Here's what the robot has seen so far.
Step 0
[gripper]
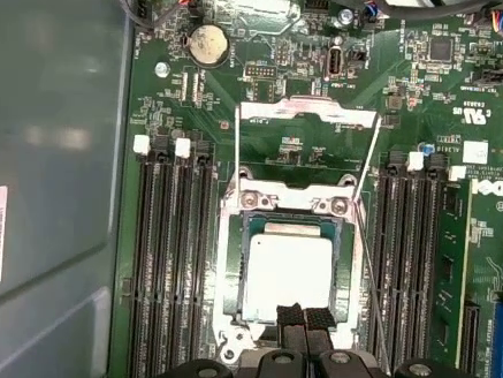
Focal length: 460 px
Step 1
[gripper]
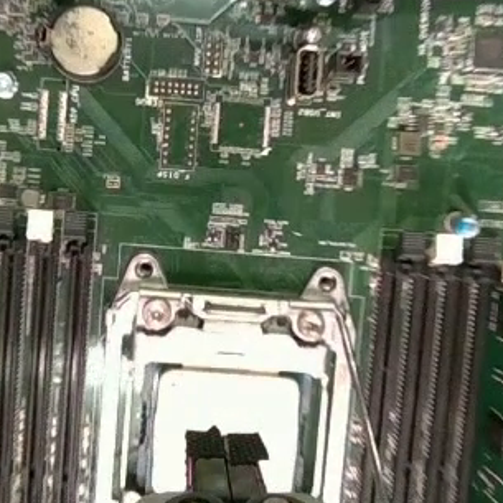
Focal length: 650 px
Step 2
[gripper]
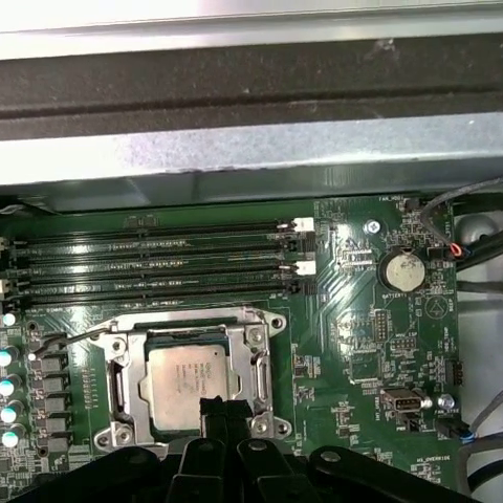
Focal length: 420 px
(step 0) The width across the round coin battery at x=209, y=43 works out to two centimetres.
